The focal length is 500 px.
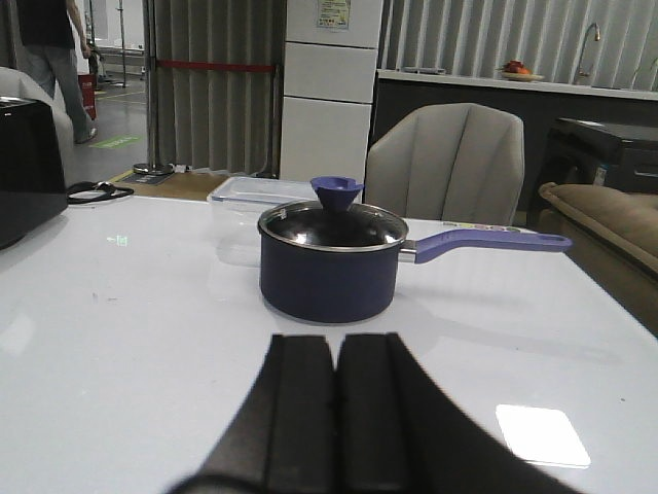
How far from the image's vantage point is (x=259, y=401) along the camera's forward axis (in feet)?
0.296

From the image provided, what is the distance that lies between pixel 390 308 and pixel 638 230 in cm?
99.0

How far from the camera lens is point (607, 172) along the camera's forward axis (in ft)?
5.731

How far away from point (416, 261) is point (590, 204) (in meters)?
1.152

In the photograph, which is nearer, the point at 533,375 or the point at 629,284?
the point at 533,375

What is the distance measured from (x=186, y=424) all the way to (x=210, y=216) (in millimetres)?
504

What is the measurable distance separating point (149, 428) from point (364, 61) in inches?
121.06

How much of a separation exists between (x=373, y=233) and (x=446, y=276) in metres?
0.184

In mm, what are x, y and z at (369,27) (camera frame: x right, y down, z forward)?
(268, -1264, 3101)

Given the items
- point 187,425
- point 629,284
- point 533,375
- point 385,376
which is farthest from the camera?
point 629,284

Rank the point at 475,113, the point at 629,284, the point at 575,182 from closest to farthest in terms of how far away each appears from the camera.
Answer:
the point at 629,284
the point at 475,113
the point at 575,182

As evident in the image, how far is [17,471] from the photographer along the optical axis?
1.093 feet

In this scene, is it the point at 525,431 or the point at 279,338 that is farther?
the point at 525,431

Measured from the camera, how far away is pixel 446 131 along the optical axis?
1.600 metres

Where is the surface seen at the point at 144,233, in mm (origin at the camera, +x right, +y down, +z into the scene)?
(-270, -3, 757)

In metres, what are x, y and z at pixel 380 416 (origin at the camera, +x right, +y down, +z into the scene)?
(0.010, 0.032, 0.090)

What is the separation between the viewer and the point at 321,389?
0.308 feet

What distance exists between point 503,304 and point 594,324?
0.338ft

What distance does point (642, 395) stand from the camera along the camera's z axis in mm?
474

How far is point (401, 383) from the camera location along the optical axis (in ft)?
0.316

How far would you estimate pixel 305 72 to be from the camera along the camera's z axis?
3.248 metres

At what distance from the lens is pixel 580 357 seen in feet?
1.735

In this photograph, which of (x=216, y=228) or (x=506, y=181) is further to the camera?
(x=506, y=181)
